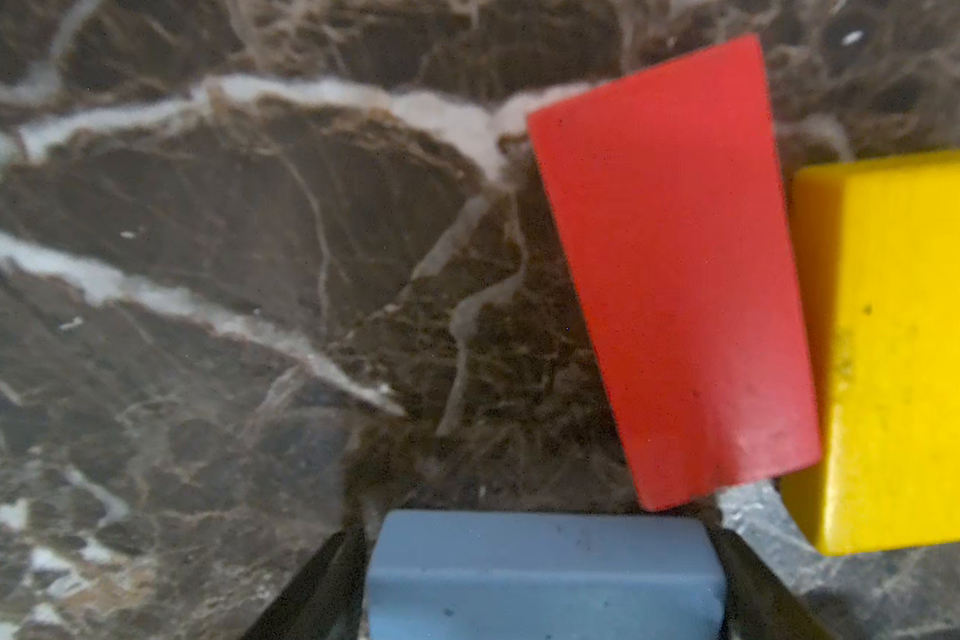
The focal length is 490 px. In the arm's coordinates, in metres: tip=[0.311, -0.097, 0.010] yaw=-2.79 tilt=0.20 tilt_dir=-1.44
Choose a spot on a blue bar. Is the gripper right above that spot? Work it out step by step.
Blue bar: at (544, 610)
Where the gripper would land: (534, 557)
Error right in the picture ≈ 0.002 m
Error up in the picture ≈ 0.002 m
Picture right, in the arm's axes = (cos(yaw), sin(yaw)) = (cos(-2.79), sin(-2.79)) = (-0.939, -0.344)
Picture up, in the arm's axes = (-sin(yaw), cos(yaw)) = (0.344, -0.939)
Move = error right × picture right + error up × picture up = 0.002 × (-0.939, -0.344) + 0.002 × (0.344, -0.939) = (-0.001, -0.003) m
New position = tip + move = (0.311, -0.097) + (-0.001, -0.003) = (0.310, -0.100) m
Length of the move = √((-0.001)² + (-0.003)²) = 0.003 m
Lined up (within 0.02 m)? 0.003 < 0.02, so yes
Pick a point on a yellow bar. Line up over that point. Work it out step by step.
Yellow bar: at (914, 353)
Where the gripper would land: (534, 557)
Error right in the picture ≈ 0.055 m
Error up in the picture ≈ 0.045 m
Picture right, in the arm's axes = (cos(yaw), sin(yaw)) = (cos(-2.79), sin(-2.79)) = (-0.939, -0.344)
Picture up, in the arm's axes = (-sin(yaw), cos(yaw)) = (0.344, -0.939)
Move = error right × picture right + error up × picture up = 0.055 × (-0.939, -0.344) + 0.045 × (0.344, -0.939) = (-0.036, -0.061) m
New position = tip + move = (0.311, -0.097) + (-0.036, -0.061) = (0.275, -0.158) m
Length of the move = √((-0.036)² + (-0.061)²) = 0.071 m
Already lined up (within 0.02 m)? 0.071 ≥ 0.02, so no
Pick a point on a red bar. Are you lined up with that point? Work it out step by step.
Red bar: at (672, 269)
Where the gripper would land: (534, 557)
Error right in the picture ≈ 0.019 m
Error up in the picture ≈ 0.057 m
Picture right, in the arm's axes = (cos(yaw), sin(yaw)) = (cos(-2.79), sin(-2.79)) = (-0.939, -0.344)
Picture up, in the arm's axes = (-sin(yaw), cos(yaw)) = (0.344, -0.939)
Move = error right × picture right + error up × picture up = 0.019 × (-0.939, -0.344) + 0.057 × (0.344, -0.939) = (0.002, -0.060) m
New position = tip + move = (0.311, -0.097) + (0.002, -0.060) = (0.313, -0.157) m
Length of the move = √(0.002² + (-0.060)²) = 0.060 m
Lined up (within 0.02 m)? 0.060 ≥ 0.02, so no
